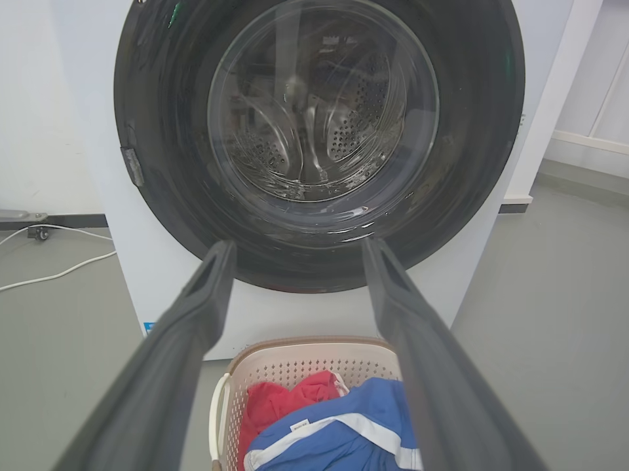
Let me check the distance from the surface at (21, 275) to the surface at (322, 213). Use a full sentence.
The direct distance between the surface at (21, 275) and the surface at (322, 213) works out to 91 cm.
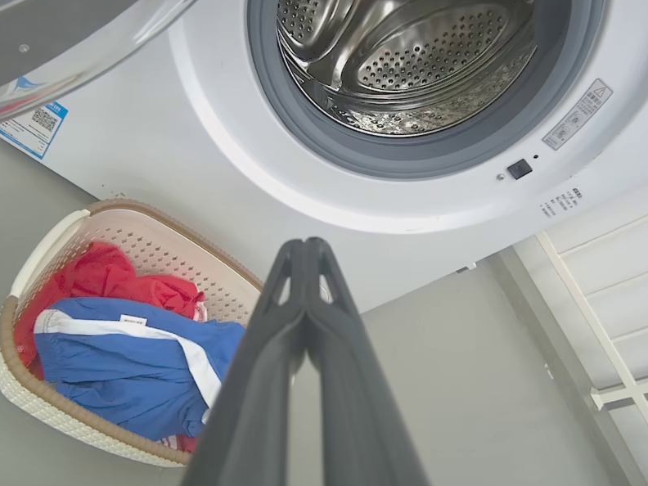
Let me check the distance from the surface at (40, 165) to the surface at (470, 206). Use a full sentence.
The direct distance between the surface at (40, 165) and the surface at (470, 206) works out to 60 cm.
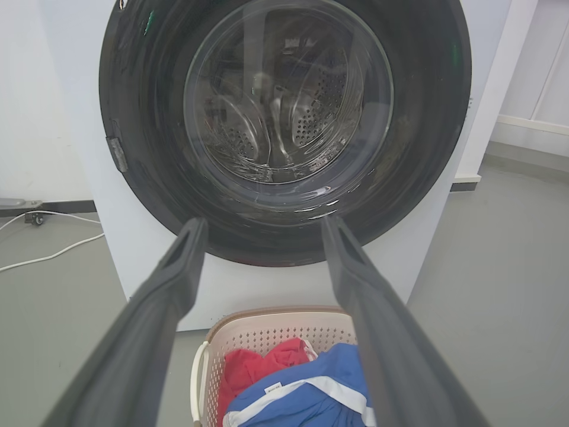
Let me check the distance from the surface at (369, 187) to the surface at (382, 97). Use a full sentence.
The direct distance between the surface at (369, 187) and the surface at (382, 97) works out to 14 cm.
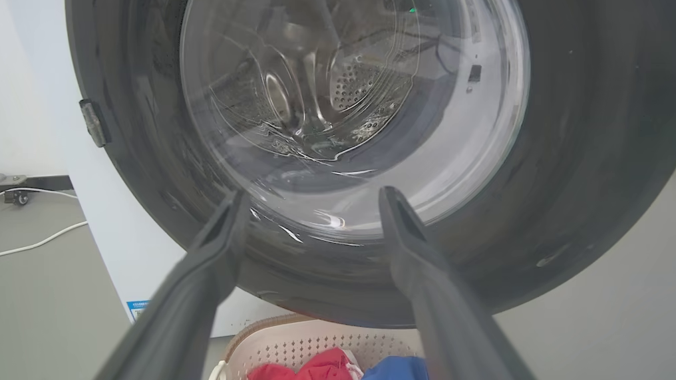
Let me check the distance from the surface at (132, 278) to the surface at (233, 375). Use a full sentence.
The direct distance between the surface at (132, 278) and the surface at (233, 375) works out to 20 cm.
